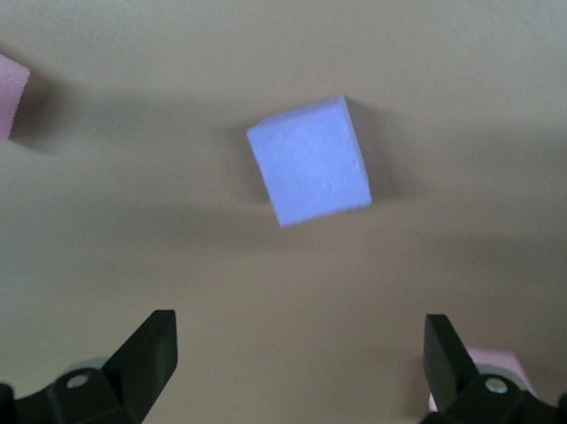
Operator: If the camera turned toward the pink block at column 1, row 77 and badly overshot, from which edge of the view would the pink block at column 1, row 77 leave, left or right?
Robot: right
Operator: Which side edge, right or left, would the pink block at column 1, row 77 leave the frame through if it took the shortest horizontal path out?
Robot: left
